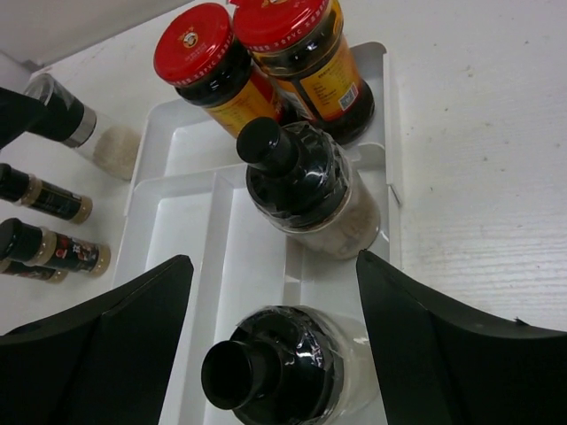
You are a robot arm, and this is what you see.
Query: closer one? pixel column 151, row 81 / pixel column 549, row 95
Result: pixel column 549, row 95
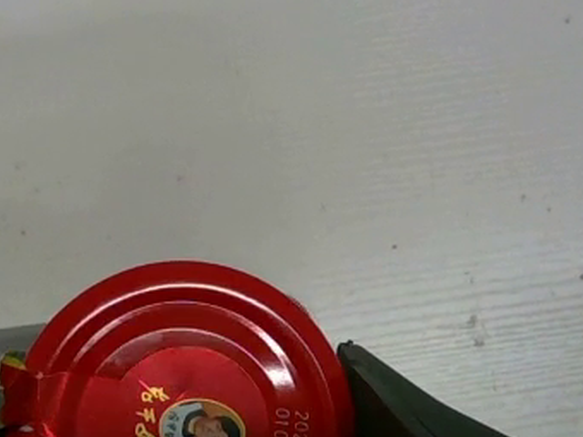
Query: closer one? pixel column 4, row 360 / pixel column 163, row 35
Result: pixel column 4, row 360
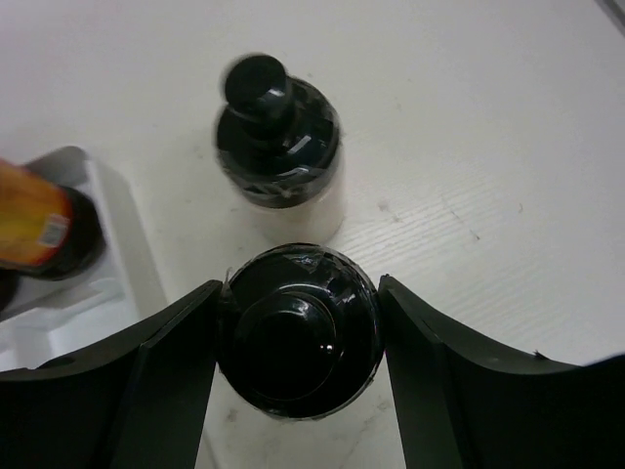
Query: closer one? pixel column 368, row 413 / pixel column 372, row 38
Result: pixel column 368, row 413
